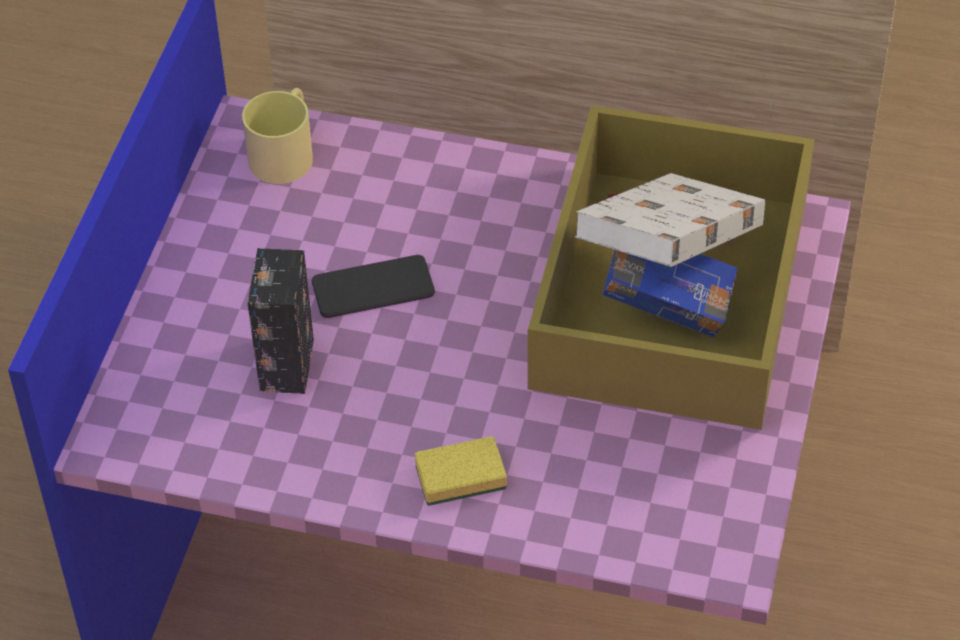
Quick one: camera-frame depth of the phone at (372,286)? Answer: 10 feet
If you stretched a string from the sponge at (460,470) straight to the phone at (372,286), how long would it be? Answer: 1 foot
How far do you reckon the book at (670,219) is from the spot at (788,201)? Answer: 1 foot
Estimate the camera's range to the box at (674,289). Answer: 10 feet
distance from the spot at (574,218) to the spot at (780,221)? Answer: 1 foot
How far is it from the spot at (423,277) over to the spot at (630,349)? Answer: 1 foot
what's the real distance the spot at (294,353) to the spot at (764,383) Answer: 2 feet
